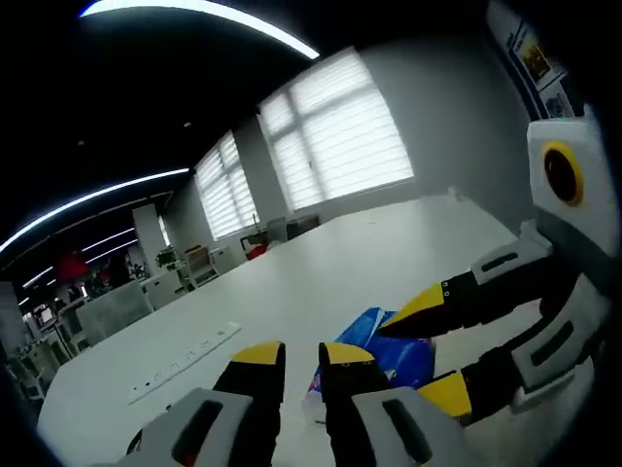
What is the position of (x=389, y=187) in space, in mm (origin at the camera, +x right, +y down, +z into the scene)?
(888, -651, 2022)

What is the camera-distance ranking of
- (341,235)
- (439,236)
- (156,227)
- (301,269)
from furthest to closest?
(156,227) → (341,235) → (301,269) → (439,236)

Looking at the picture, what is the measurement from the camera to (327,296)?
411 millimetres

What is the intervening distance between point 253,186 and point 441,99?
9.647 ft

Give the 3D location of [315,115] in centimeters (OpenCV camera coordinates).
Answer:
(11.0, -165.4, 219.0)

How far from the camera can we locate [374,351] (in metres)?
0.16

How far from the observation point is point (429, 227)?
61.6cm

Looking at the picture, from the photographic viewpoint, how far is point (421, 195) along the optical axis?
184.4 cm

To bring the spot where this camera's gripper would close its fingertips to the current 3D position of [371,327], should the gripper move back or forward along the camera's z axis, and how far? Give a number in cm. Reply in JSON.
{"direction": "forward", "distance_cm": 6.5}

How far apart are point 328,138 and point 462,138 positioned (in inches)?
60.89

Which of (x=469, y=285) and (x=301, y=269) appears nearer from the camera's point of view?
(x=469, y=285)

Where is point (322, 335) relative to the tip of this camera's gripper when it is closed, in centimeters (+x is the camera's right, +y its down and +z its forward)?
(2.6, 8.0, 16.6)

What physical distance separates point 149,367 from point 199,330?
16.6cm

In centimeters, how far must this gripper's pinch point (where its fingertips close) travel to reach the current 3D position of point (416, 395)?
8.6

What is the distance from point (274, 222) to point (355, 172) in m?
1.14

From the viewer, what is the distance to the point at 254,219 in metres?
3.41

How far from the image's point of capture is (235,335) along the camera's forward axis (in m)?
0.36

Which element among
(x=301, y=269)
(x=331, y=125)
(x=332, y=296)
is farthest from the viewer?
(x=331, y=125)

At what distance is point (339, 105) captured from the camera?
197.2 centimetres

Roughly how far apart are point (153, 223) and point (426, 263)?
6339mm

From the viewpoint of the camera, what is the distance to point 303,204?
108.57 inches

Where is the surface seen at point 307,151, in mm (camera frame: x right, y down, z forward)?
(13, -1236, 2437)

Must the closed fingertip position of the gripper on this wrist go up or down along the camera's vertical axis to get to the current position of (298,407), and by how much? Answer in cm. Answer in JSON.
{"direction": "down", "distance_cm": 11.5}

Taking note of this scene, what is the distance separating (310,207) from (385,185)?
40.93 inches

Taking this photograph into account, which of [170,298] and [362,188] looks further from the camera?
[170,298]

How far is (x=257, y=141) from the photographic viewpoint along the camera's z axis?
2.83 metres

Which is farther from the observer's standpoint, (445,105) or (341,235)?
(445,105)
